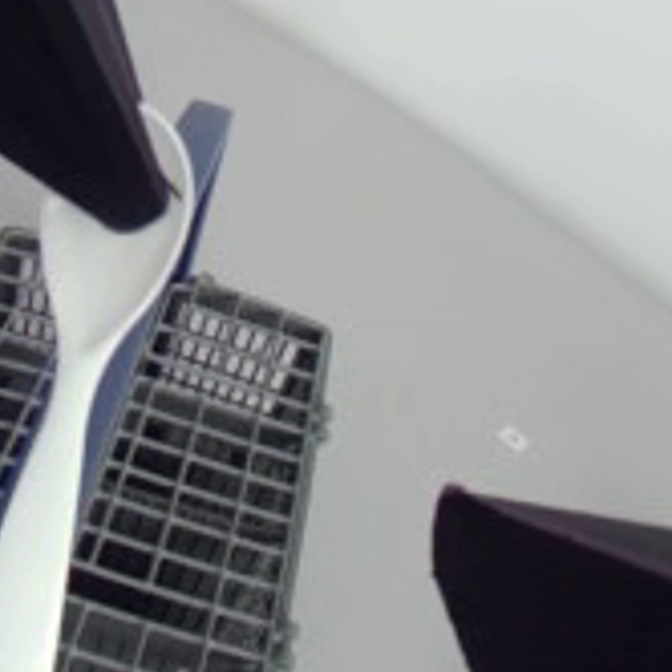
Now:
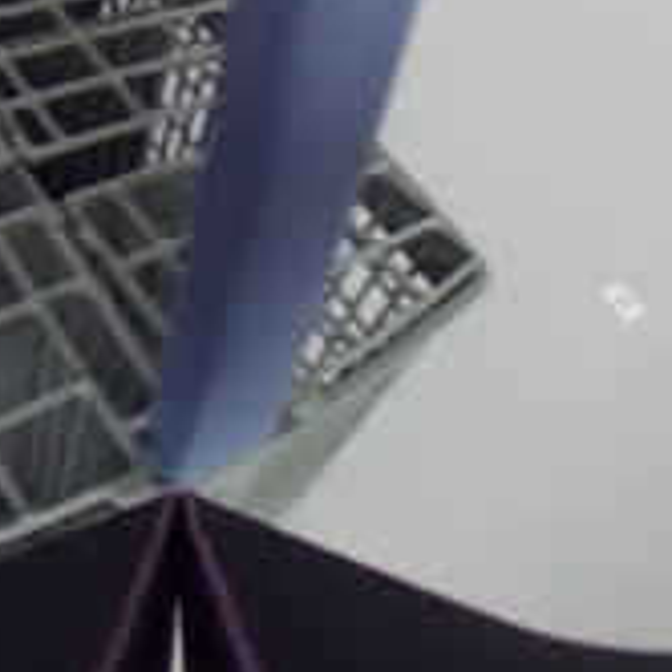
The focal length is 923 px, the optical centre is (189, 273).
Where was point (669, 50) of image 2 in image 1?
[508, 239]
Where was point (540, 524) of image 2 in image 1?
hidden
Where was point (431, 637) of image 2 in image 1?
on the gripper
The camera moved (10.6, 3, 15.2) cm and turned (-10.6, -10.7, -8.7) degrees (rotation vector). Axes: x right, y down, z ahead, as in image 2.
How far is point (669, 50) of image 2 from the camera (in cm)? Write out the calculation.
Same point in image 1: (508, 239)
Lens distortion: too large to triangulate
Depth: about 49.4 cm
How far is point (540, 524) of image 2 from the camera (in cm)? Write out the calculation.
Same point in image 1: hidden, so can't triangulate
Depth: about 28.5 cm
